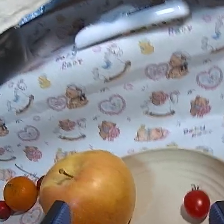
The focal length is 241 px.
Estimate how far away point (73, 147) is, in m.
0.355
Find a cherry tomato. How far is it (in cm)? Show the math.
Pixel: (196, 203)
Opposite edges: (191, 217), (202, 190)
Size in the image = sqrt((202 - 191)^2 + (217 - 190)^2) = 29 px
Actual size ≈ 2.5 cm
Distance from the camera = focal length * actual size / size in the image = 241 * 2.5 / 29 = 20.8 cm
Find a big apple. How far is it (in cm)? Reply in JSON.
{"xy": [93, 190], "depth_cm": 17.5}
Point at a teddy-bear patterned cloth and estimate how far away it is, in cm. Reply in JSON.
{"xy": [180, 95], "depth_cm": 31.2}
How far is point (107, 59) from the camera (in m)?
0.265
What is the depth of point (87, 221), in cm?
17.4
